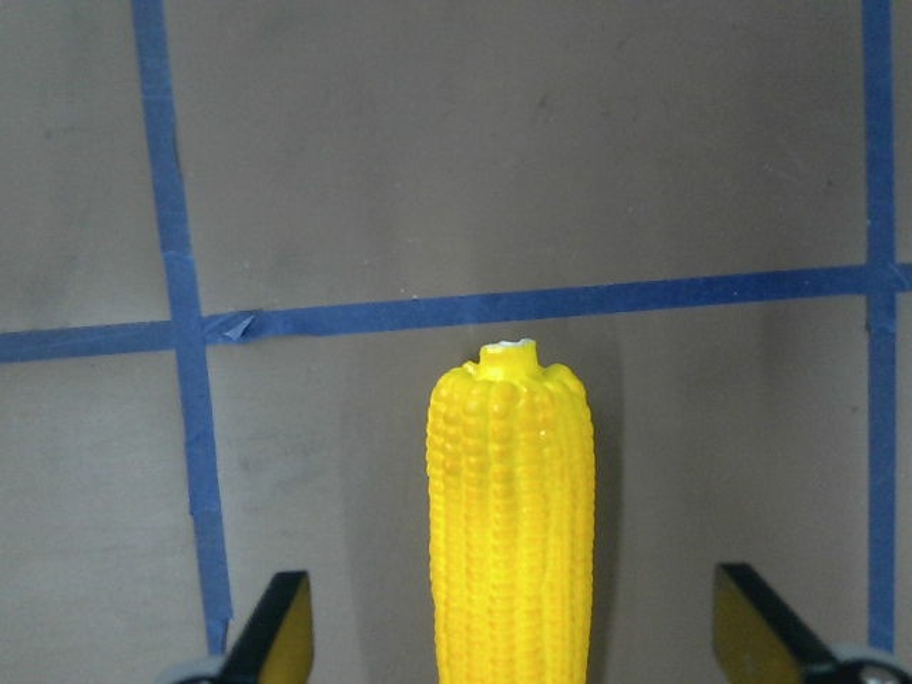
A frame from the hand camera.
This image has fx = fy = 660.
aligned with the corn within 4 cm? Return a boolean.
True
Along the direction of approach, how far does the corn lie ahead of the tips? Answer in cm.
Around 2.7 cm forward.
